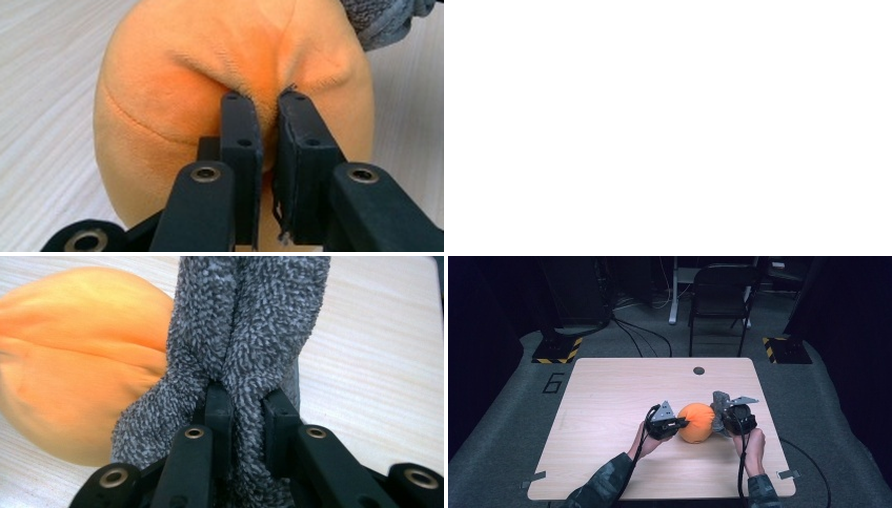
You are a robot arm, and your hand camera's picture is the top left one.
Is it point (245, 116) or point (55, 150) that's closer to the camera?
point (245, 116)
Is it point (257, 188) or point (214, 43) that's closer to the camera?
point (257, 188)
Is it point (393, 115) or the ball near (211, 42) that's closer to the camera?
the ball near (211, 42)
